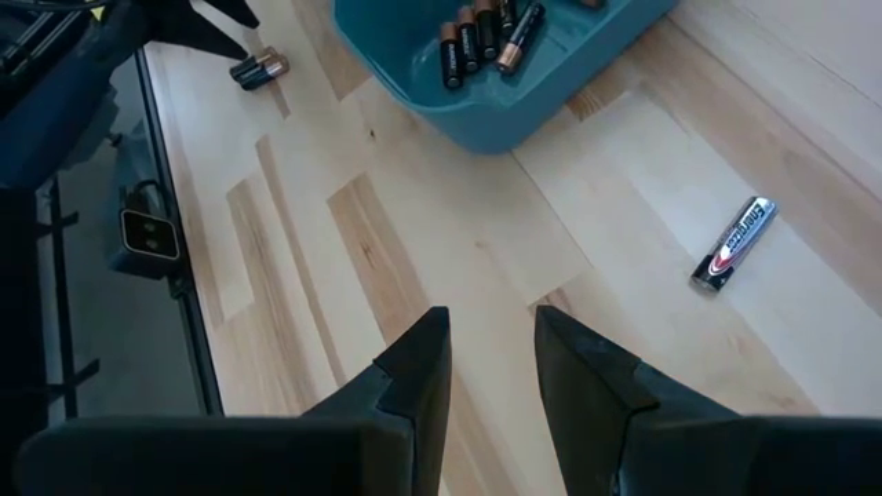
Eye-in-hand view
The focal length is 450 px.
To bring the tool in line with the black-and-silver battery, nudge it right.
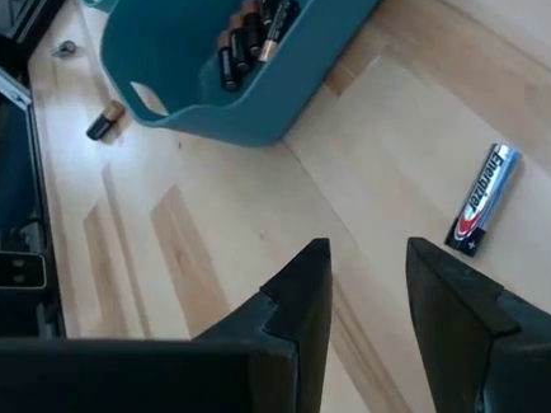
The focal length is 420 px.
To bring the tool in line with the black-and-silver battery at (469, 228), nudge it right.
